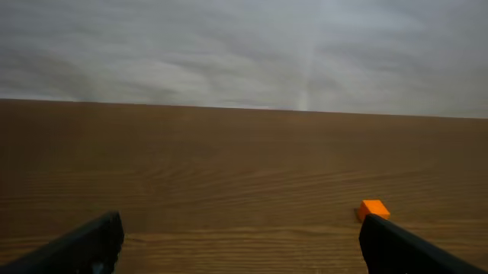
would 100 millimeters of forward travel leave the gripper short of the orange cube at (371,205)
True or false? true
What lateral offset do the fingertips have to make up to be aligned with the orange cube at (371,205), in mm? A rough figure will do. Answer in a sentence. The horizontal offset in the image from the tool tip to the orange cube at (371,205) is 167 millimeters to the right.
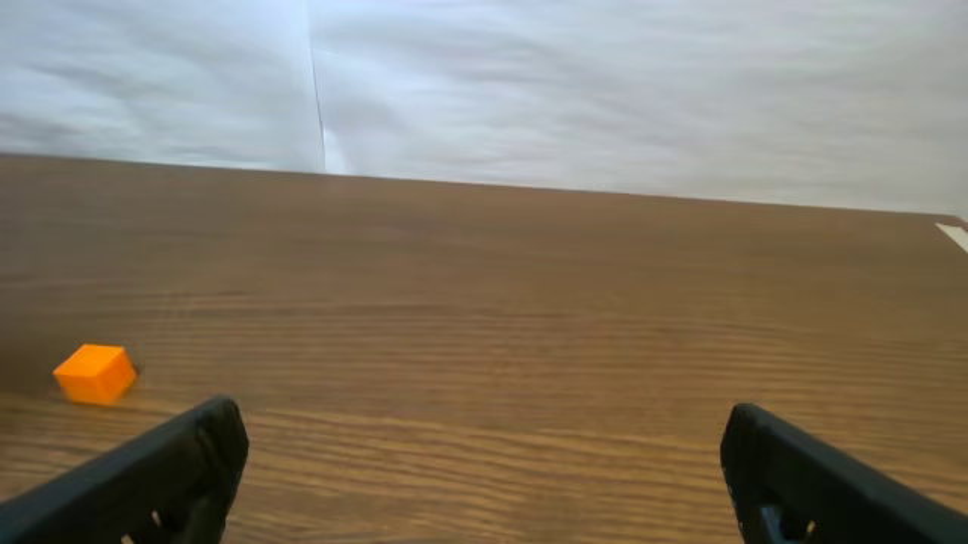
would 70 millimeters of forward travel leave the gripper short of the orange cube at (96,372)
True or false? true
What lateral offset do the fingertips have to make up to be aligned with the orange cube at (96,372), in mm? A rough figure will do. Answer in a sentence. The horizontal offset in the image from the tool tip to the orange cube at (96,372) is 243 millimeters to the left.
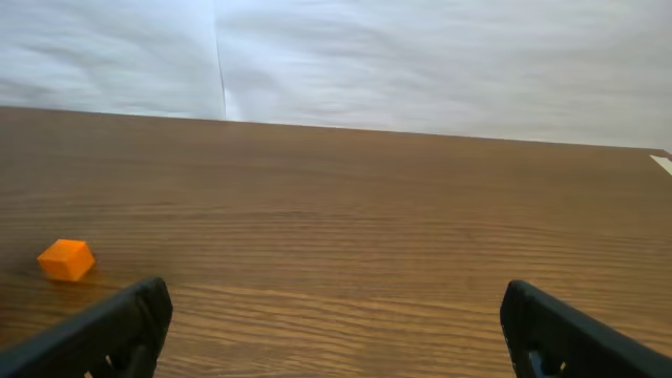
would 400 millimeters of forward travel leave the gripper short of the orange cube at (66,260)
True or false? false
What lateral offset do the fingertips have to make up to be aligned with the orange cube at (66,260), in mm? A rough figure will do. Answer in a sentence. The horizontal offset in the image from the tool tip to the orange cube at (66,260) is 242 millimeters to the left.
